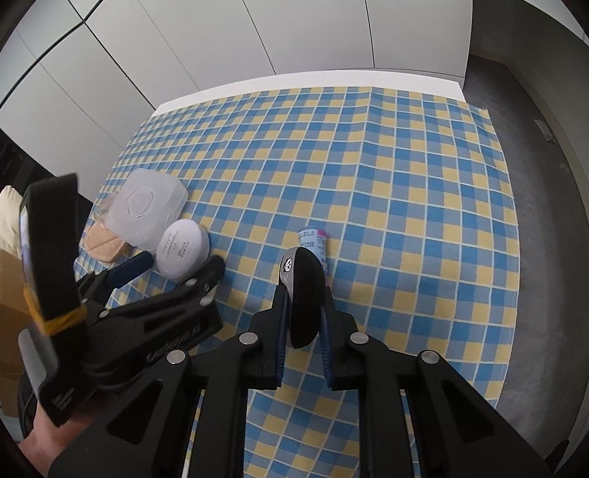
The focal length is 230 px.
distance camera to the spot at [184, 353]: 6.6 cm
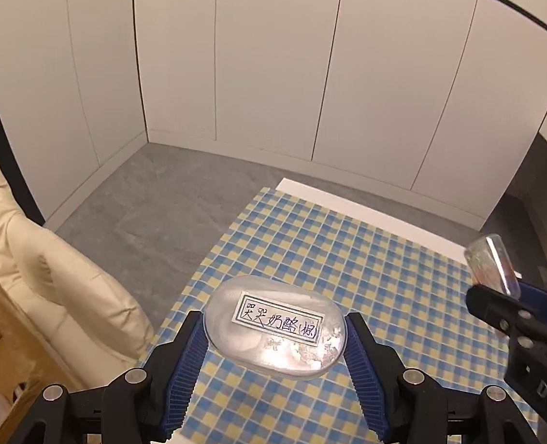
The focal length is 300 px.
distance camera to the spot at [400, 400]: 6.3 cm
